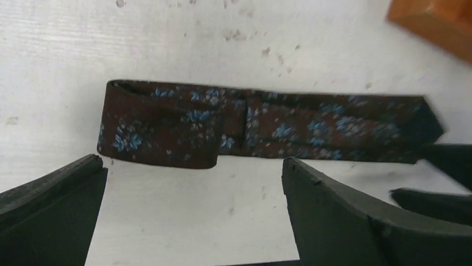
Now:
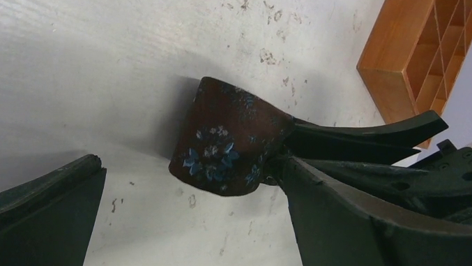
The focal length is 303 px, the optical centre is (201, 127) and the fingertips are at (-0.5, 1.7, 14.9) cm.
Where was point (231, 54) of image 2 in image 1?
[190, 40]
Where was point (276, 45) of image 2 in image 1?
[242, 23]
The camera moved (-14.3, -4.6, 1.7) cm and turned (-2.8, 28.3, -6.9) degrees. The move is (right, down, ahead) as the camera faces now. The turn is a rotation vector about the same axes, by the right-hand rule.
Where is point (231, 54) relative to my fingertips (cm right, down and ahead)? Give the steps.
In image 1: (190, 40)
Lens distortion: small
Corrected for the turn = (190, 40) rotated by (2.8, -28.3, 6.9) degrees = (37, -2)
Parallax in x = 37 - 231 = -194 px
Pixels from centre = 37 - 201 = -164 px
Depth = (focal length × move right - pixels from centre × move ahead) / parallax = (303 × (-14.3) - (-164) × 1.7) / (-194) = (-4332.9 - (-278.8)) / (-194) = -4054.1 / (-194) = 20.9 cm
Right of the camera = (x - centre x) × depth / focal length = (231 - 201) × 20.9 / 303 = 2.1 cm
Down from the camera = (y - centre y) × depth / focal length = (54 - 127) × 20.9 / 303 = -5.0 cm
Offset = (right, down, depth) - fingertips = (2.1, -5.0, 20.9) - (-0.5, 1.7, 14.9) = (2.6, -6.7, 6.0) cm
Between the fingers? no
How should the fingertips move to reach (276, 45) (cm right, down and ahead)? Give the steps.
In image 1: (242, 23)
Lens distortion: small
Corrected for the turn = (242, 23) rotated by (2.8, -28.3, 6.9) degrees = (101, -3)
Parallax in x = 101 - 276 = -175 px
Pixels from centre = 101 - 201 = -100 px
Depth = (focal length × move right - pixels from centre × move ahead) / parallax = (303 × (-14.3) - (-100) × 1.7) / (-175) = (-4332.9 - (-170)) / (-175) = -4162.9 / (-175) = 23.8 cm
Right of the camera = (x - centre x) × depth / focal length = (276 - 201) × 23.8 / 303 = 5.9 cm
Down from the camera = (y - centre y) × depth / focal length = (45 - 127) × 23.8 / 303 = -6.4 cm
Offset = (right, down, depth) - fingertips = (5.9, -6.4, 23.8) - (-0.5, 1.7, 14.9) = (6.4, -8.1, 8.9) cm
Between the fingers? no
